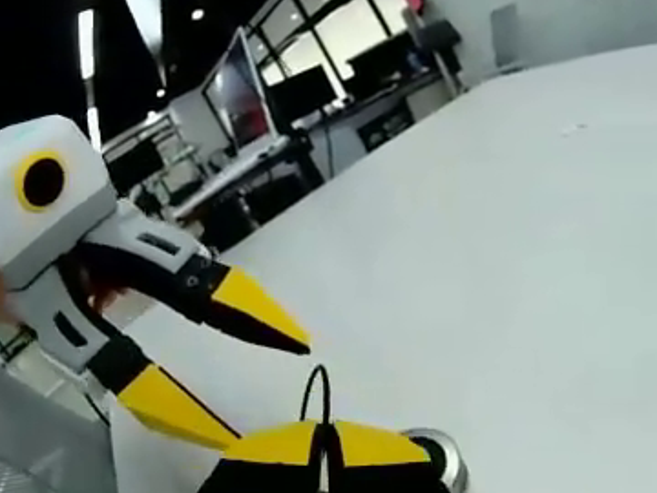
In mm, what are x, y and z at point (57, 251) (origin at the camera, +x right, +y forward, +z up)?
(-129, 152, -4)

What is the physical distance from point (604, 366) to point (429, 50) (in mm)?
2272

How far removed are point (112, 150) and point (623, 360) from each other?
15.963ft

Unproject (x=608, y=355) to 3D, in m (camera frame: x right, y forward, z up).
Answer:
(0.134, 0.145, -0.054)

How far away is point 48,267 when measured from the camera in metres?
0.15

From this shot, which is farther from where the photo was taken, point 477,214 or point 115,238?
point 477,214

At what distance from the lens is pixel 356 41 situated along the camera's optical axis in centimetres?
317.2

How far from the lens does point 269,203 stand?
2471 mm

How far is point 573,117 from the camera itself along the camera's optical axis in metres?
0.42

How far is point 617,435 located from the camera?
109 millimetres

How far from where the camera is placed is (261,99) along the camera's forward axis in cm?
67.2

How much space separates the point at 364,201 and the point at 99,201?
15.53 inches

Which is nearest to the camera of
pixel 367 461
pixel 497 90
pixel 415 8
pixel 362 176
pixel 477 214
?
pixel 367 461

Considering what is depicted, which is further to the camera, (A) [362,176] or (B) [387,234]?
(A) [362,176]

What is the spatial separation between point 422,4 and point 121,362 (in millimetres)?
2520

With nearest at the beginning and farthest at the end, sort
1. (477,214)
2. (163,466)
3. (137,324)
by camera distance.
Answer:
(163,466), (477,214), (137,324)

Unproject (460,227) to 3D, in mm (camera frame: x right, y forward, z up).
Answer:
(118, 331, 16)

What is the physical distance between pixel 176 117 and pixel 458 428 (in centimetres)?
477.6

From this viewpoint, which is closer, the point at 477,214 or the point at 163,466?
the point at 163,466

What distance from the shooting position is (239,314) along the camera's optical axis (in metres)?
0.16

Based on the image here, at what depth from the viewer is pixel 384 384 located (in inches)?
8.35

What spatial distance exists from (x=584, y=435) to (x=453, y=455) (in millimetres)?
58

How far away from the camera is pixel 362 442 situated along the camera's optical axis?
0.09 m
